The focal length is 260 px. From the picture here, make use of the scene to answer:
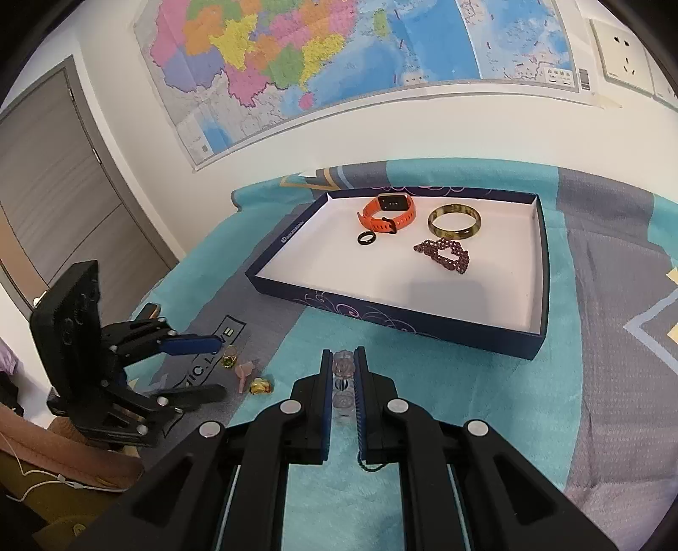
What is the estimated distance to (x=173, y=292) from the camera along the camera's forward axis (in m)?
0.402

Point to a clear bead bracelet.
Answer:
[342, 369]

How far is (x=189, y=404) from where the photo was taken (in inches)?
6.01

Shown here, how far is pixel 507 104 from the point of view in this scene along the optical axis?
0.208 m

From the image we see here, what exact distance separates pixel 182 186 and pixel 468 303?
986mm

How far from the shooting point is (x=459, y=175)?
11.87 inches

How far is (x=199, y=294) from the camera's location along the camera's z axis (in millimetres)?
360

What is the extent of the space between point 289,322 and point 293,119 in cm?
36.8

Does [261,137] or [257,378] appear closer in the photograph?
[257,378]

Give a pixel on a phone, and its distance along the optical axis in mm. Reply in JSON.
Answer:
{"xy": [151, 312], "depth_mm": 372}

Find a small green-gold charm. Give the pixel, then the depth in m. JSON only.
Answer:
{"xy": [229, 361], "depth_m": 0.241}

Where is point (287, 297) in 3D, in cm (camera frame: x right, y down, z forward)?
(-5.6, 0.4, 26.9)

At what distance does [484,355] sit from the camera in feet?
0.529

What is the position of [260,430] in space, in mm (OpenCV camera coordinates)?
(-23, 39, 64)

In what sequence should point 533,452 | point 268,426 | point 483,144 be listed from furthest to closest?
point 483,144 → point 533,452 → point 268,426

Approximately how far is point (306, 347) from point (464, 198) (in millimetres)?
241

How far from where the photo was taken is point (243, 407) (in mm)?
199

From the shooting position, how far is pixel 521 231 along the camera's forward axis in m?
0.223

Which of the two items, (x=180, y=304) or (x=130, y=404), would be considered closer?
(x=130, y=404)

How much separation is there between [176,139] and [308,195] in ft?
1.765
